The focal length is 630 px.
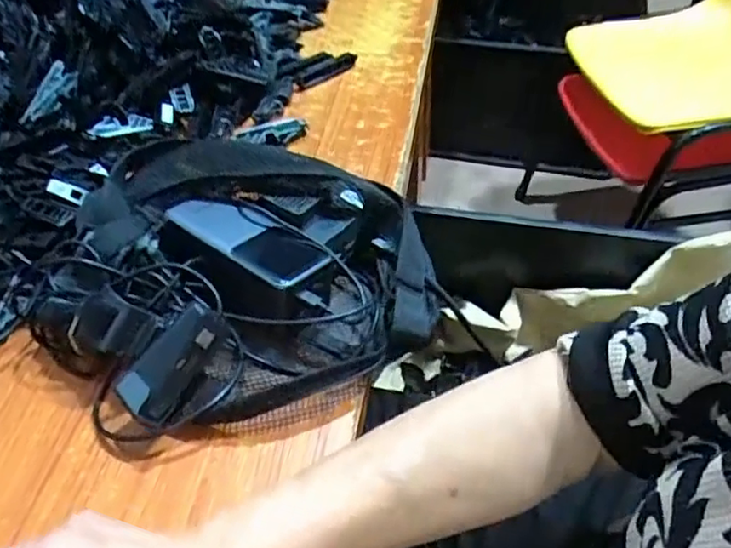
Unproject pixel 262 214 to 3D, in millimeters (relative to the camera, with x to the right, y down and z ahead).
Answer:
(-76, -44, 465)

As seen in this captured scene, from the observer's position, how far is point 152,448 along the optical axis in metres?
0.394

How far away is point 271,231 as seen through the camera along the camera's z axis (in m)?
0.457

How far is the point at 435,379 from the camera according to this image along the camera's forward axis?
110.7 cm

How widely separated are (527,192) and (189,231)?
124.5cm

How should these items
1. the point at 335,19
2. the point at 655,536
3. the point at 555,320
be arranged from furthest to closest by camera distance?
the point at 555,320, the point at 335,19, the point at 655,536

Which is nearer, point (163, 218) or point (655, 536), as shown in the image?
point (655, 536)

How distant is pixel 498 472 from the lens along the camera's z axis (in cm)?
32.7

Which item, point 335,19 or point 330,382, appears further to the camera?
point 335,19

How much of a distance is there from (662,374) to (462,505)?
0.387 feet

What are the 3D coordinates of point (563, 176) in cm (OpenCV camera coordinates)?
(49.4, -24.3, 157.6)

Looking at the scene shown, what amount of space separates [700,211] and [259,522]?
3.488 ft

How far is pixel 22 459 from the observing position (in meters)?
0.398

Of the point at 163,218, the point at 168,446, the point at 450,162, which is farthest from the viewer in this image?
the point at 450,162

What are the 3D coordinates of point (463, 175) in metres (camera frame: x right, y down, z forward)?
(0.242, -0.243, 1.562)

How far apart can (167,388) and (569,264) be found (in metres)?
0.811

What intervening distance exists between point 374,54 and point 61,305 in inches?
18.46

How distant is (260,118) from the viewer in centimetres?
63.8

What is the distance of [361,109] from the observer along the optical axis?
0.666 metres

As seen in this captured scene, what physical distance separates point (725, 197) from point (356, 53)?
2.480ft

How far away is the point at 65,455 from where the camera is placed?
0.397 metres

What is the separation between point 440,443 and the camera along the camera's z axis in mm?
329

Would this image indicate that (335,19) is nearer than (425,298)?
No
